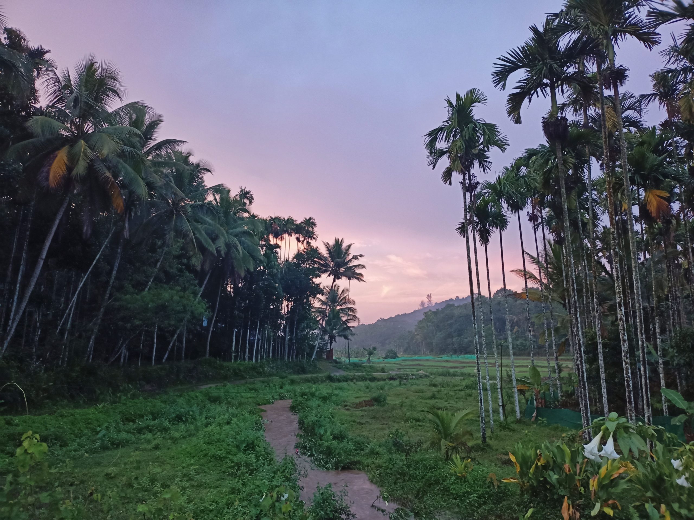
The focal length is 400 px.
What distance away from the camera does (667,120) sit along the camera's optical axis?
37.6 ft

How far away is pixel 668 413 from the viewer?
10.4 m

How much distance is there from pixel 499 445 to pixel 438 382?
749 inches

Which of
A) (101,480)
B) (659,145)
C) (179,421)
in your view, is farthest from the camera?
(179,421)

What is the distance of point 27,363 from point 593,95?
18868mm

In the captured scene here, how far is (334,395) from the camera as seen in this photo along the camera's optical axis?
20.5 metres

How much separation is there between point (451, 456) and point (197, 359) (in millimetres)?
20996

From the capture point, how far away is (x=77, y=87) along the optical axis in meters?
14.6

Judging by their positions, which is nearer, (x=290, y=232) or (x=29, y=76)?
(x=29, y=76)

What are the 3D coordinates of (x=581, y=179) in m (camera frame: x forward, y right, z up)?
(10.76, 6.32, 2.16)

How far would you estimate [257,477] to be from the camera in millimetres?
7000

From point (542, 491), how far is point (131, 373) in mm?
17491

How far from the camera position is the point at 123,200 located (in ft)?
53.9

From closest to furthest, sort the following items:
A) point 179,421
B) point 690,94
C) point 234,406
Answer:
point 690,94
point 179,421
point 234,406

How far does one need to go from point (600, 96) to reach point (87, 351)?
64.6ft

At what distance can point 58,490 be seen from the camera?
562cm

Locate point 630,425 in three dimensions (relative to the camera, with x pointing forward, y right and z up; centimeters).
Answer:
(404, 287, -168)

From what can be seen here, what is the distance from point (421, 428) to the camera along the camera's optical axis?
12297 millimetres

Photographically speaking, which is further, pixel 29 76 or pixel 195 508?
pixel 29 76

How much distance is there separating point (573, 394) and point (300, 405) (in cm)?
1039

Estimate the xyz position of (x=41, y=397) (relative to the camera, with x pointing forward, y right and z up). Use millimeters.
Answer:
(12602, -9641, -4335)

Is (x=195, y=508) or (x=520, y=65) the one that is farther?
(x=520, y=65)

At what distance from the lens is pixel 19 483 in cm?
322
